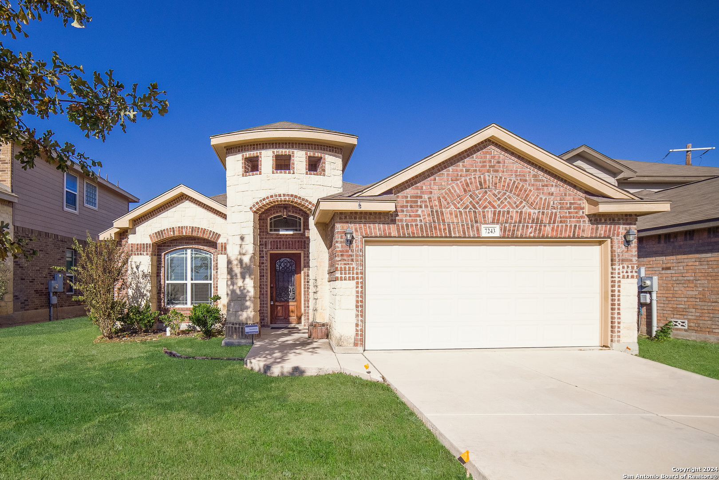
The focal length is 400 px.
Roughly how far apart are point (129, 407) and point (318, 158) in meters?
7.82

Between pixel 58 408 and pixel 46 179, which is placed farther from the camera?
pixel 46 179

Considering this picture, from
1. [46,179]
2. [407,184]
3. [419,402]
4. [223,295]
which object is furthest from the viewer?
[46,179]

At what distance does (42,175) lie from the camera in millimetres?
16312

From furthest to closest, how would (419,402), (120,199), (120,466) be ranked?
(120,199), (419,402), (120,466)

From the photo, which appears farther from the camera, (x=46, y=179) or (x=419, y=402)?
(x=46, y=179)

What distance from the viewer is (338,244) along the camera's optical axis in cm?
862

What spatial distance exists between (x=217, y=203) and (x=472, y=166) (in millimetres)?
7780

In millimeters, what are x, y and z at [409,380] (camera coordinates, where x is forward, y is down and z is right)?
(6523, 2300, 828)

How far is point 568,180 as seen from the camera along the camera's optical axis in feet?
30.0

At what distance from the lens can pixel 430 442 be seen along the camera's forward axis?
14.2 ft

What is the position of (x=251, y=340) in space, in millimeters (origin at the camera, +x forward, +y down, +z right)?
(10570, 2676, -2877)

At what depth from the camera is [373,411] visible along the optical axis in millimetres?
5223

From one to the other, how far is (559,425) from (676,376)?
401 centimetres

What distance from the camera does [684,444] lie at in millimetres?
4180

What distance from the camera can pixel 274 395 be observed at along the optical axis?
5.98m

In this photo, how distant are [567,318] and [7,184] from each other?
19.0m

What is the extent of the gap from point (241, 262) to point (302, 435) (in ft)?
23.0

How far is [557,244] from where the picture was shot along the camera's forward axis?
9.29 meters

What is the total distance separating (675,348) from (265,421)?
1023 centimetres

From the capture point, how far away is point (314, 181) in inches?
441

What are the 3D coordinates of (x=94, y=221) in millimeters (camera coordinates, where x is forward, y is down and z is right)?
(20188, -936, -13459)

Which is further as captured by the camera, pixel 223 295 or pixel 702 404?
pixel 223 295
